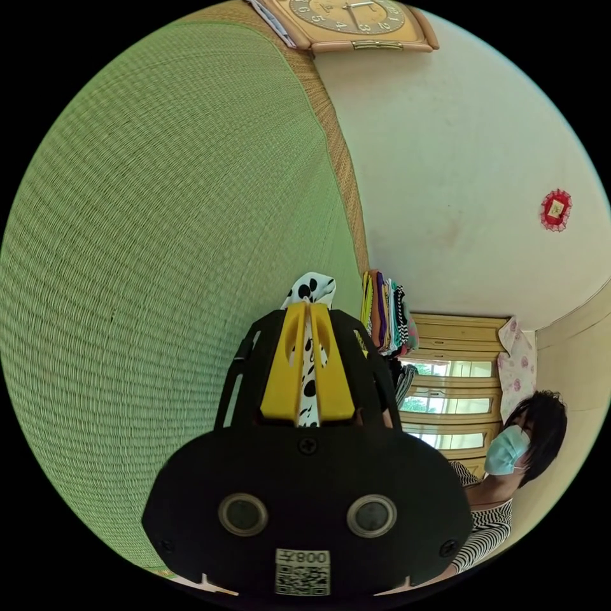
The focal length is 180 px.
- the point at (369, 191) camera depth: 611mm
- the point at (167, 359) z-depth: 93mm
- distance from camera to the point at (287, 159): 188mm
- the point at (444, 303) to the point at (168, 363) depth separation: 1236mm
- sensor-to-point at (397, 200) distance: 611mm
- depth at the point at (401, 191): 563mm
